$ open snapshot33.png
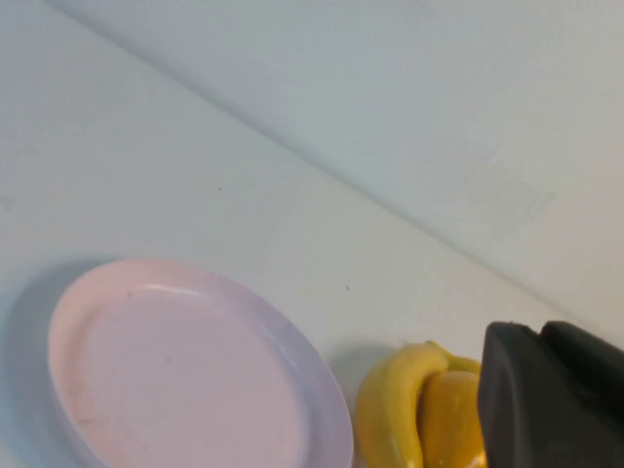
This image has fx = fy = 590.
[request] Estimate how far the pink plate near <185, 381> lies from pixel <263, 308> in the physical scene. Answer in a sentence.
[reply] As the crow flies, pixel <263, 308> to the pink plate near <185, 381> is 92 mm.
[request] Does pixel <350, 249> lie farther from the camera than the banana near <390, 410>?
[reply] Yes.
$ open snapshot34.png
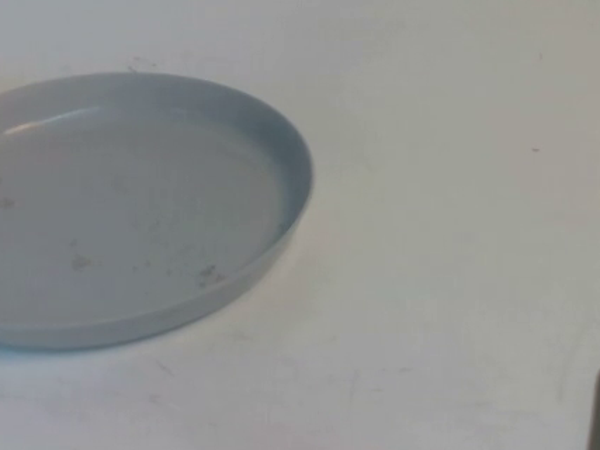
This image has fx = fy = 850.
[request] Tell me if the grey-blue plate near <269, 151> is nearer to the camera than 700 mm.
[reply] Yes.
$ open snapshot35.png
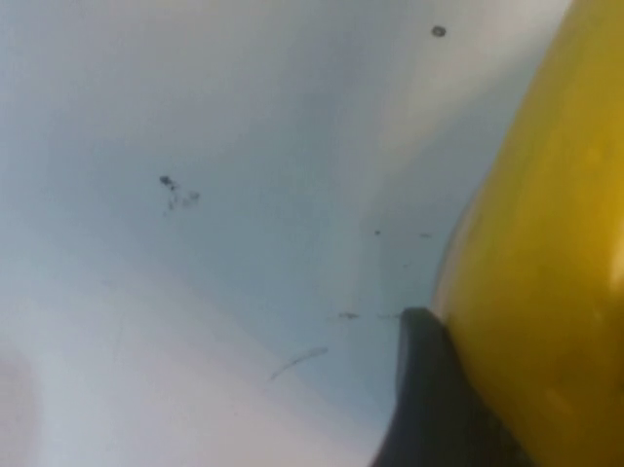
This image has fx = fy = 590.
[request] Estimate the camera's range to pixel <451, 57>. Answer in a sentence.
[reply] Seen from the camera, pixel <451, 57> lies at a depth of 183 mm.
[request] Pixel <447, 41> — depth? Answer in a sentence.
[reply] The distance between the lens and pixel <447, 41> is 183 mm.
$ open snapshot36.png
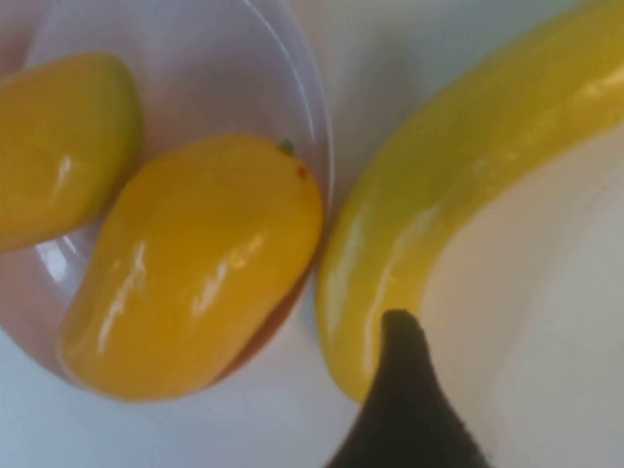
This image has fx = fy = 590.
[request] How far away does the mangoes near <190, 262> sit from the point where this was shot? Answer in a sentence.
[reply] The distance from the camera to the mangoes near <190, 262> is 200 mm.
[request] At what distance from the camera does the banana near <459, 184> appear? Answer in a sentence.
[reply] Looking through the camera, the banana near <459, 184> is about 192 mm away.
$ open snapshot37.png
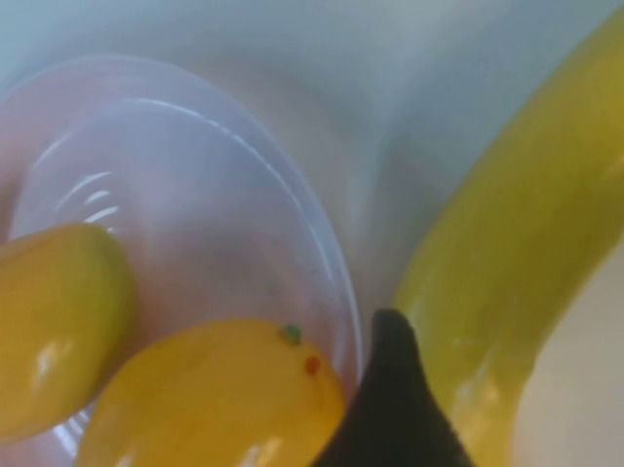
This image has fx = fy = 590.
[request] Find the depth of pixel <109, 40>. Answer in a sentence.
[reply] Pixel <109, 40> sits 241 mm from the camera.
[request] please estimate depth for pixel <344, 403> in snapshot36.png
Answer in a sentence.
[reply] Judging by eye, pixel <344, 403> in snapshot36.png is 254 mm from the camera.
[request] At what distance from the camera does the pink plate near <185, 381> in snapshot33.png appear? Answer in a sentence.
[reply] From the lens, the pink plate near <185, 381> in snapshot33.png is about 340 mm away.
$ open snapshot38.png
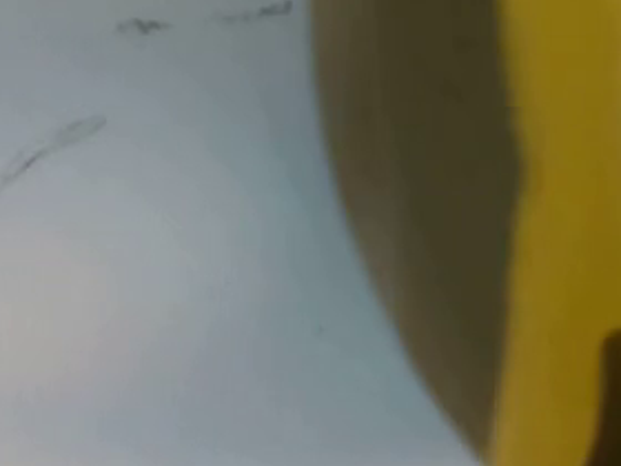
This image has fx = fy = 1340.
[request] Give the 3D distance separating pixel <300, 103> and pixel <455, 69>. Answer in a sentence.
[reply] The straight-line distance between pixel <300, 103> and pixel <455, 69> is 24 mm.
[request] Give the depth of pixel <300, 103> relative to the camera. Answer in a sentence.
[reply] Looking through the camera, pixel <300, 103> is about 183 mm away.
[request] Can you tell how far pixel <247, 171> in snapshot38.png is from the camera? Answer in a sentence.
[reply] Pixel <247, 171> in snapshot38.png has a depth from the camera of 190 mm.
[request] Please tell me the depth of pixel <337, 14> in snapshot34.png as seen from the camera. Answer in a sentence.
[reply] Along the camera's viewing axis, pixel <337, 14> in snapshot34.png is 530 mm out.
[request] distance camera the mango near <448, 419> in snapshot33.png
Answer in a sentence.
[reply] The camera depth at the mango near <448, 419> in snapshot33.png is 391 mm.
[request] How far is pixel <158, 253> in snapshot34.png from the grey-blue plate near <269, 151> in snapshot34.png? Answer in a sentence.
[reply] In the real scene, pixel <158, 253> in snapshot34.png and the grey-blue plate near <269, 151> in snapshot34.png are separated by 79 mm, point to point.
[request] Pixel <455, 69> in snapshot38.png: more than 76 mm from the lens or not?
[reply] Yes.
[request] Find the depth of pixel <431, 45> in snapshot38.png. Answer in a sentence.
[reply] From the lens, pixel <431, 45> in snapshot38.png is about 170 mm away.
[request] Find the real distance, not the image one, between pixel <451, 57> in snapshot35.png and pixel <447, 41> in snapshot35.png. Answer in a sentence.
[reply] The 3D distance between pixel <451, 57> in snapshot35.png and pixel <447, 41> in snapshot35.png comes to 5 mm.
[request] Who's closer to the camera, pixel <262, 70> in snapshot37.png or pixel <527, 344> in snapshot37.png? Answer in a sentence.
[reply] Depth-wise, of pixel <262, 70> in snapshot37.png and pixel <527, 344> in snapshot37.png, the nearer is pixel <527, 344> in snapshot37.png.
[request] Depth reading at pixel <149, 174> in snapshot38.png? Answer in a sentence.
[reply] From where the picture was taken, pixel <149, 174> in snapshot38.png is about 194 mm away.
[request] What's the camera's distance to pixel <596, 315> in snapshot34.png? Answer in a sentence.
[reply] Pixel <596, 315> in snapshot34.png appears at a camera distance of 327 mm.
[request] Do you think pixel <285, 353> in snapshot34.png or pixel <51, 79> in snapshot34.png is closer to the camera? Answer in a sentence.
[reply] From the camera's viewpoint, the closer of pixel <285, 353> in snapshot34.png and pixel <51, 79> in snapshot34.png is pixel <285, 353> in snapshot34.png.
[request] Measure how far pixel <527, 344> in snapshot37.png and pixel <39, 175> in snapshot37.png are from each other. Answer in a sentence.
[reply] The actual distance between pixel <527, 344> in snapshot37.png and pixel <39, 175> in snapshot37.png is close to 211 mm.
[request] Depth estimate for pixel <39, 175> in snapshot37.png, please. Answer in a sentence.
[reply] In camera coordinates, pixel <39, 175> in snapshot37.png has a depth of 260 mm.
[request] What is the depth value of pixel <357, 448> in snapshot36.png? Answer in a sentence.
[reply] The depth of pixel <357, 448> in snapshot36.png is 69 mm.
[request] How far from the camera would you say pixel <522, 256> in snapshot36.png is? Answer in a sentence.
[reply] Pixel <522, 256> in snapshot36.png sits 219 mm from the camera.
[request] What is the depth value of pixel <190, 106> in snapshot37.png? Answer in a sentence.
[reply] The camera depth at pixel <190, 106> in snapshot37.png is 218 mm.
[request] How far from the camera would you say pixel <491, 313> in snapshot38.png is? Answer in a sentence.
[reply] The camera depth at pixel <491, 313> in snapshot38.png is 189 mm.
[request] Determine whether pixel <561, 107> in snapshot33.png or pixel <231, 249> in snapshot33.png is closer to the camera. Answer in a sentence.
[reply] Weighing pixel <561, 107> in snapshot33.png against pixel <231, 249> in snapshot33.png for camera distance, the nearer is pixel <231, 249> in snapshot33.png.
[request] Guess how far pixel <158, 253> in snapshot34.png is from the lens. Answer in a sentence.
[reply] The distance from the camera to pixel <158, 253> in snapshot34.png comes out to 358 mm.
